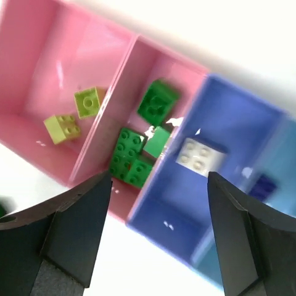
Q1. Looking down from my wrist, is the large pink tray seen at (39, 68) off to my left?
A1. Yes

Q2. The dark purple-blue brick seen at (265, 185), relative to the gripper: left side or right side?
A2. Should be right.

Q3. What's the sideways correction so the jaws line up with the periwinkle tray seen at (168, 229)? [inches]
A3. 0.3 inches to the right or so.

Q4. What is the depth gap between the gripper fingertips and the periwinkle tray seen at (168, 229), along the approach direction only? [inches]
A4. 0.8 inches from the fingertips.

